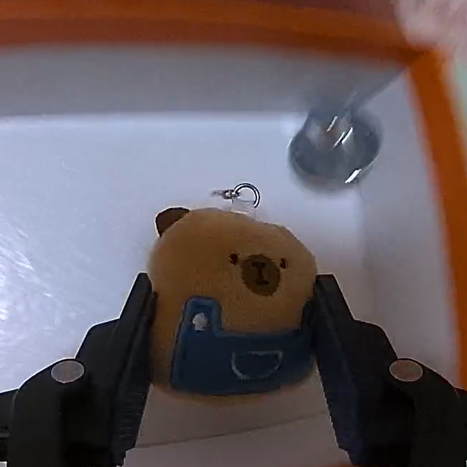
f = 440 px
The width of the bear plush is 0.037 m.
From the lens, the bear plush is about 0.103 m away.
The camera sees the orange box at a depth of 0.104 m.
